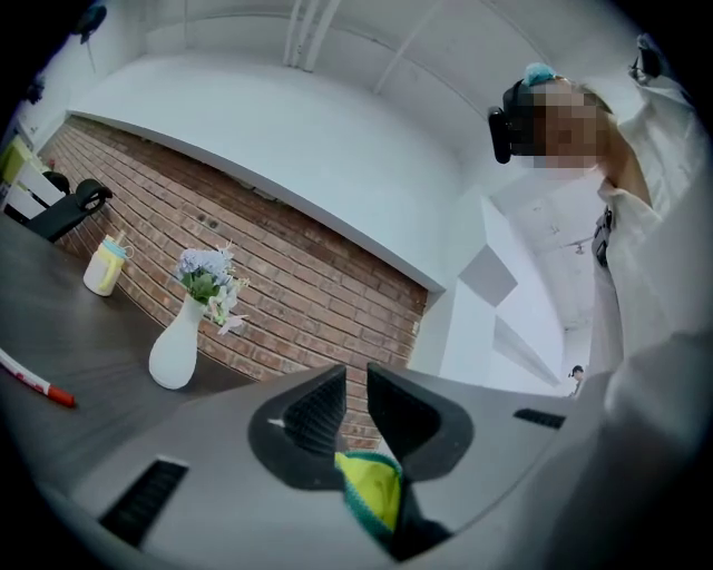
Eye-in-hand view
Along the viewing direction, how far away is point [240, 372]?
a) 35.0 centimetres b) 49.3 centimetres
b)
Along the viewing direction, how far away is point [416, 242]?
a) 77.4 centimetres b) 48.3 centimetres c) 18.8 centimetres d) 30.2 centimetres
a)
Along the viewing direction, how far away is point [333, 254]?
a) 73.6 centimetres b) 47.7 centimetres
a)
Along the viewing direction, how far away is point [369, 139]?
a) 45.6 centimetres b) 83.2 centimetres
b)
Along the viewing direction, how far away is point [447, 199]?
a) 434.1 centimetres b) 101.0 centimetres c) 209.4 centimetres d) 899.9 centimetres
b)
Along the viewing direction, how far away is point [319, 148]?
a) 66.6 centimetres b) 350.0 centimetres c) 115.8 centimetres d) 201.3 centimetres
a)
